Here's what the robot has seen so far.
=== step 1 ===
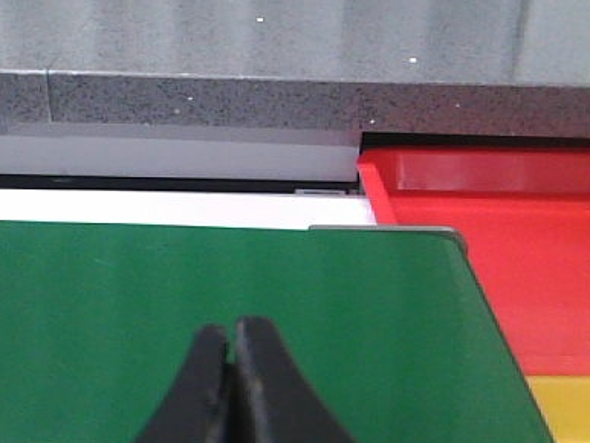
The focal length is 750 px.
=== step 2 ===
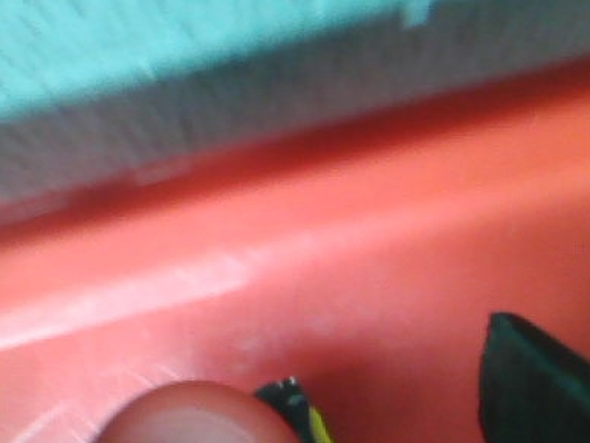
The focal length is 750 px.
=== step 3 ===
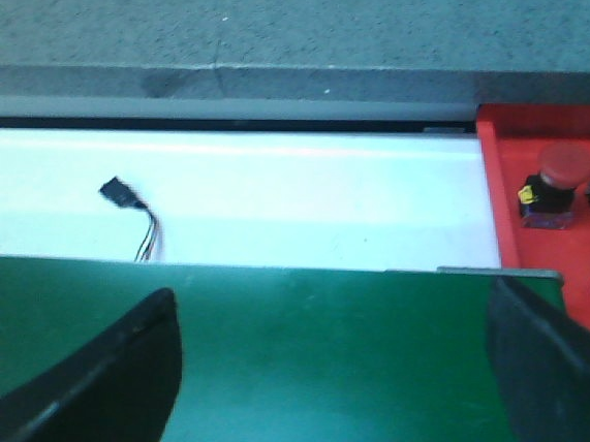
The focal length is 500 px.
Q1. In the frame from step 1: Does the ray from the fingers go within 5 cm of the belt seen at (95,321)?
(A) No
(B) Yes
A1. A

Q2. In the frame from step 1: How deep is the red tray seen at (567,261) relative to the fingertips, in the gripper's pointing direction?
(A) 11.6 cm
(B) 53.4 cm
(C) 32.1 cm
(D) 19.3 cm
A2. C

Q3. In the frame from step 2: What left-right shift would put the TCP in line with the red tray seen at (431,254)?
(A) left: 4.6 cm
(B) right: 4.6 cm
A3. B

